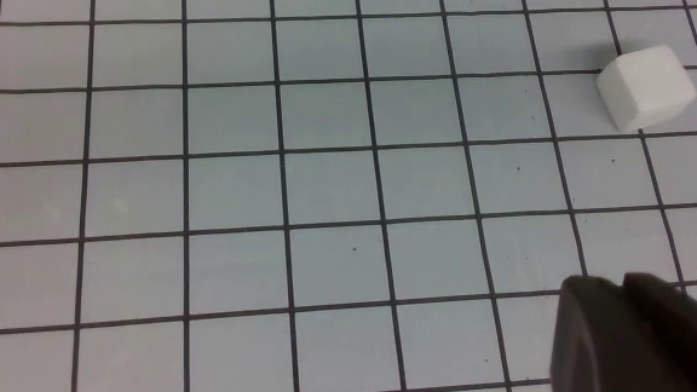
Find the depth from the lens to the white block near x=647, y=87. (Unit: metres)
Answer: I'd estimate 0.424 metres.
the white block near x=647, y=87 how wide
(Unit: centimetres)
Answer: Somewhere near 4.7 centimetres.
